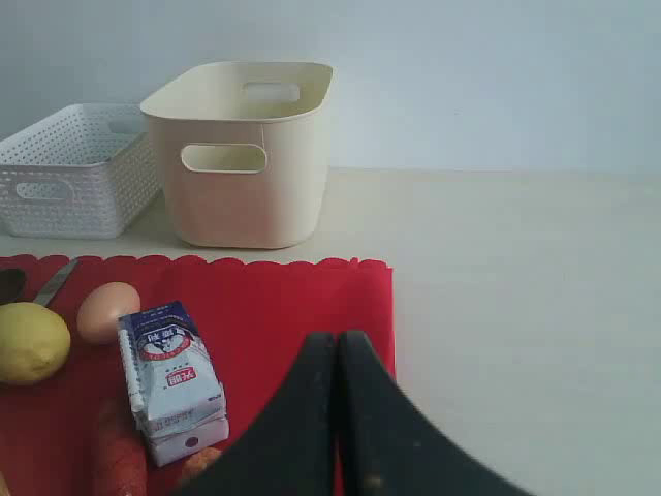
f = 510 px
- what sideways move puts the gripper in line with the knife @ x=44, y=297? (in millimetres)
- 252mm to the left.
- Is the knife @ x=44, y=297 still farther away than 200mm along the line the tool tip is pointing? Write 1 for yes and 0 for no.
- 1
